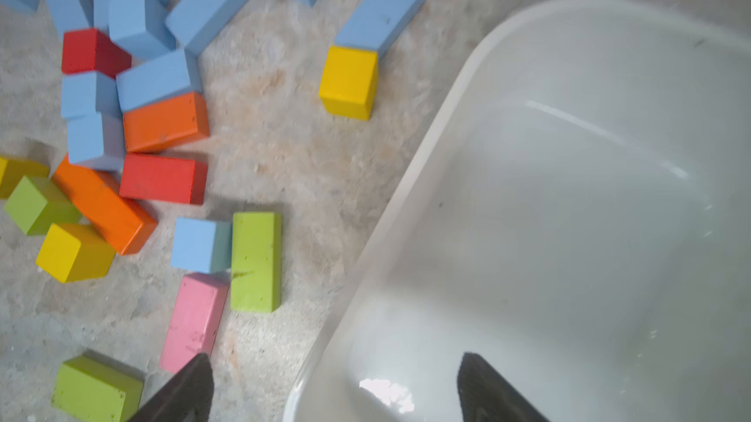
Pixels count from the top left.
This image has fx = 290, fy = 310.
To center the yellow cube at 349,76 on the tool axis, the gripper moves 0 in right and 3 in up.
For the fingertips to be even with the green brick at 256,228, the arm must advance 4 in.
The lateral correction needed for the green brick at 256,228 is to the left.
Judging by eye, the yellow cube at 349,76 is 7 in from the camera.
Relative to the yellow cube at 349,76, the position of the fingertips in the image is lower.
